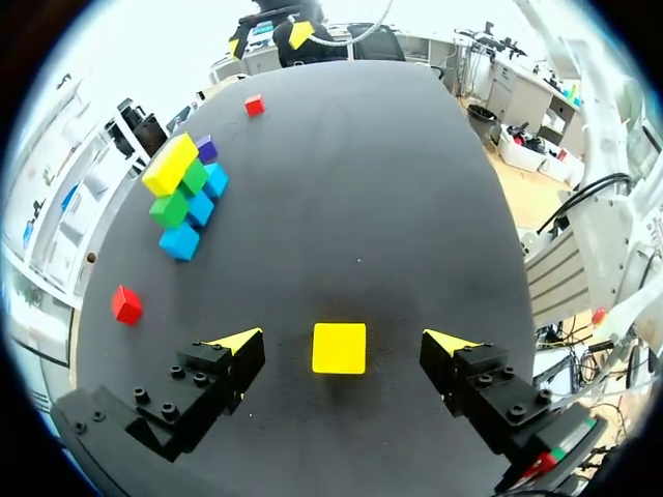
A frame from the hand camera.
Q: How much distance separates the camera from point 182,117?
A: The scene depth at point 182,117 is 142.7 cm.
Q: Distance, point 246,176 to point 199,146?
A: From point 246,176 to point 199,146 it is 11.9 cm.
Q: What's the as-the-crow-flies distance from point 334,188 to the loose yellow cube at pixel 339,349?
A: Straight-line distance, point 334,188 to the loose yellow cube at pixel 339,349: 15.4 cm.
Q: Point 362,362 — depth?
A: Along the camera's viewing axis, point 362,362 is 11.1 cm out.
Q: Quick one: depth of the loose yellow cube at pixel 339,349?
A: From where the picture was taken, the loose yellow cube at pixel 339,349 is about 11.5 cm away.
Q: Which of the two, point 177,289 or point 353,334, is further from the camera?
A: Of point 177,289 and point 353,334, the one sitting further away is point 177,289.
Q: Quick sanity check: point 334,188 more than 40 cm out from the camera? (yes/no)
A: no
